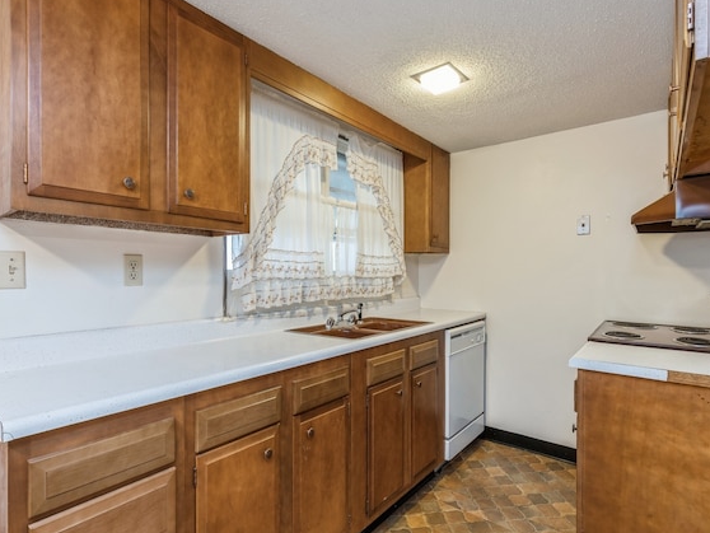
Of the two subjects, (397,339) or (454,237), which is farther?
(454,237)

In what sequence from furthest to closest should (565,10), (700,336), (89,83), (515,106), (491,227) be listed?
(491,227) → (515,106) → (700,336) → (565,10) → (89,83)

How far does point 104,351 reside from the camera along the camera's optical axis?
61.0 inches

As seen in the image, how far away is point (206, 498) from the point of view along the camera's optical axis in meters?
1.28

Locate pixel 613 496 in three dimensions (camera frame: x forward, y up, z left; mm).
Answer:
(1441, -841, -947)

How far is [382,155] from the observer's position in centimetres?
289

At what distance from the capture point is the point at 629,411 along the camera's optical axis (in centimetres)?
142

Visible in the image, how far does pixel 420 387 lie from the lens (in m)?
2.29

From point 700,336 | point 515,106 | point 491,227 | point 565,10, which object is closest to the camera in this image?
point 565,10

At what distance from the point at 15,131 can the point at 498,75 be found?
1942mm

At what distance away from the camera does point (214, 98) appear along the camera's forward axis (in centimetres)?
159

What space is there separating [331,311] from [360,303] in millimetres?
270

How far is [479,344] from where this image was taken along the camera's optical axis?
2.95 meters

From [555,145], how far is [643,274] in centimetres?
103

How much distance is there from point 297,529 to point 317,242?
1420 mm

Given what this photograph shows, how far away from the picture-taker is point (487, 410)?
3060 mm

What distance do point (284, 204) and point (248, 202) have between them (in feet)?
1.44

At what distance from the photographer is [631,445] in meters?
1.42

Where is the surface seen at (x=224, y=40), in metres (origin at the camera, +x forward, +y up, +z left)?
(1.63, 0.89, 0.51)

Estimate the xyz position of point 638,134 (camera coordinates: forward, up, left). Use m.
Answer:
(2.47, 0.83, -1.77)

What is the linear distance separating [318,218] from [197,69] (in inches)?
41.4

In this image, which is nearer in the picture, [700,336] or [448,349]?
[700,336]
